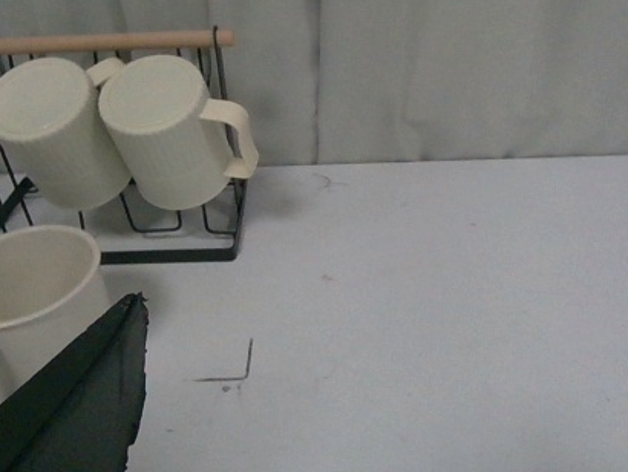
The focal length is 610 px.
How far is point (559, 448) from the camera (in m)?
0.361
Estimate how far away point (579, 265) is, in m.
0.500
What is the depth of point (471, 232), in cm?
53.9
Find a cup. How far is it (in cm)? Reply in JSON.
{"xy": [42, 106], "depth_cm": 41.7}
